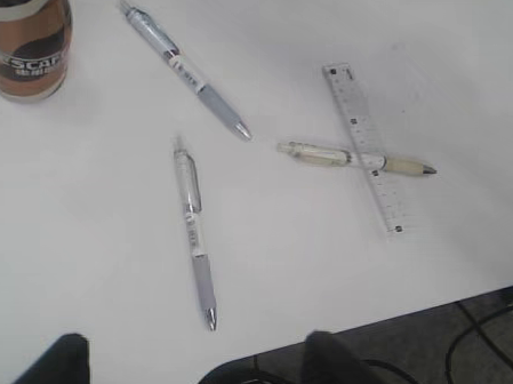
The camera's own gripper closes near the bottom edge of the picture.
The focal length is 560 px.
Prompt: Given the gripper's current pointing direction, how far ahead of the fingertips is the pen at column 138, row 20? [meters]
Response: 0.371 meters more.

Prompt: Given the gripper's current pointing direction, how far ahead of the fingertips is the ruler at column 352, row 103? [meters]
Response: 0.395 meters more.

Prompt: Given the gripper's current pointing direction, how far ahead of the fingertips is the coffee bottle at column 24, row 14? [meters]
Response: 0.234 meters more.

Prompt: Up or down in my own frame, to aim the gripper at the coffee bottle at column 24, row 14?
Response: Go up.

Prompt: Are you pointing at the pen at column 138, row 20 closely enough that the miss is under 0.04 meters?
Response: No.

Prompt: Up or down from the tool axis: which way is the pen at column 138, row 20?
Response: Move up.

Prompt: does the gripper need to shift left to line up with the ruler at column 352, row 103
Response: No.

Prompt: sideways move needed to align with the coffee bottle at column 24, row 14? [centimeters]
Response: It's 9.4 centimeters to the left.

